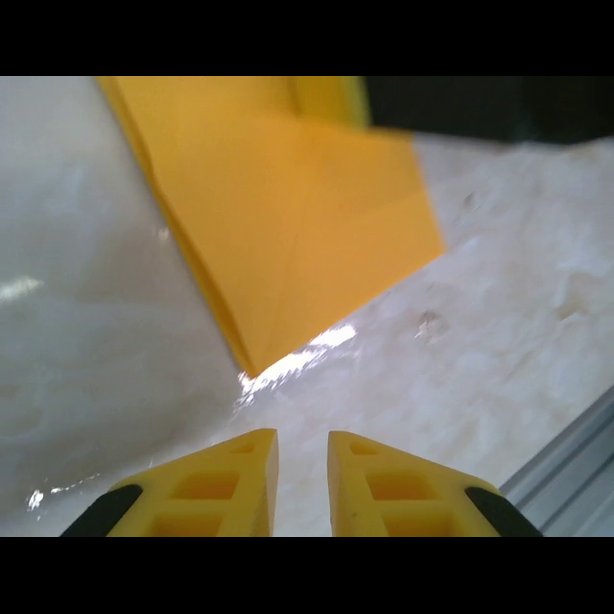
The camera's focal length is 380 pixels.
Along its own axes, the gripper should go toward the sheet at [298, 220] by 0.2 centimeters to the left and 4.4 centimeters up.
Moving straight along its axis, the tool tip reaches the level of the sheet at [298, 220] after 5.6 centimeters.
